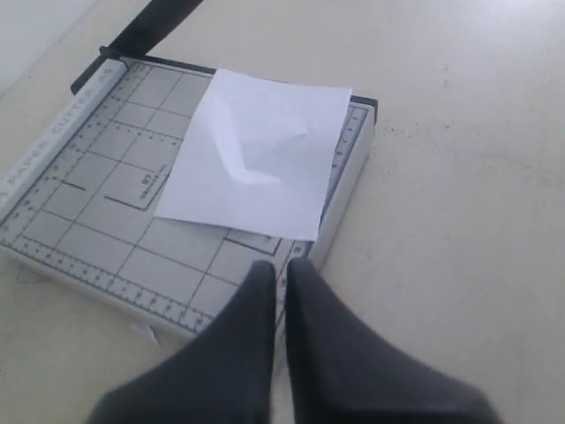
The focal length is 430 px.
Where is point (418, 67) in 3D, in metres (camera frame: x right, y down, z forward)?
(0.112, -0.101, 0.356)

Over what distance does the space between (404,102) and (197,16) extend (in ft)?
0.787

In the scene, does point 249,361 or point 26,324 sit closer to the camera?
point 249,361

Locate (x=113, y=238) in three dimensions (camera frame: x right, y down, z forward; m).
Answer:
(-0.103, 0.028, 0.269)

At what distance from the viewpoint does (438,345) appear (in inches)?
9.34

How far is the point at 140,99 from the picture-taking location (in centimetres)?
33.8

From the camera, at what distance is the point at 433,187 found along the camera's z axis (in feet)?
0.957

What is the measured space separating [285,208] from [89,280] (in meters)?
0.121

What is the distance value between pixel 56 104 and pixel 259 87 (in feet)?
0.702

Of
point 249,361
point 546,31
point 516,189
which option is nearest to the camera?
point 249,361

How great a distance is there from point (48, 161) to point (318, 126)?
0.194 m

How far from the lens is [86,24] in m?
0.474

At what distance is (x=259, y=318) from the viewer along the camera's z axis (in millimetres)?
84

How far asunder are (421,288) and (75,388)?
212 millimetres

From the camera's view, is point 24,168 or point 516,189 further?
point 24,168

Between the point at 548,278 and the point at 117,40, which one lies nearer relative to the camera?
the point at 548,278

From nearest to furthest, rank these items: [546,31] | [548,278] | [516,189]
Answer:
[548,278] → [516,189] → [546,31]

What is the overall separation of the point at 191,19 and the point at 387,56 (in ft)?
0.678

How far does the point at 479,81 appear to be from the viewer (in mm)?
337

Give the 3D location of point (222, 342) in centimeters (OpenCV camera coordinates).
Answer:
(-1.0, 2.5, 7.4)

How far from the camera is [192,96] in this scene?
0.330m

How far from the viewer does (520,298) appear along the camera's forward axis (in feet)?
0.799

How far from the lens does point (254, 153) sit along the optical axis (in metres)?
0.282
